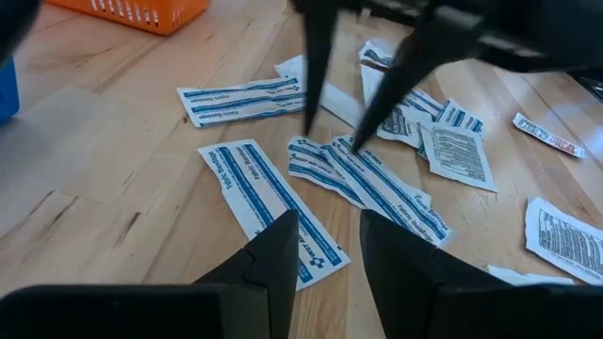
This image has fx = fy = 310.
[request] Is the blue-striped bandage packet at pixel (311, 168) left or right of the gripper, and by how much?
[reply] Left: 6 millimetres.
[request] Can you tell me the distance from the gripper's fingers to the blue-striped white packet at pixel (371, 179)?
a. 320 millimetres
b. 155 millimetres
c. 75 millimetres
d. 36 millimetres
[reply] c
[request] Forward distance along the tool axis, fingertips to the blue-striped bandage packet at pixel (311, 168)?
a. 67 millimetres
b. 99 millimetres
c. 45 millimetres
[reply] a
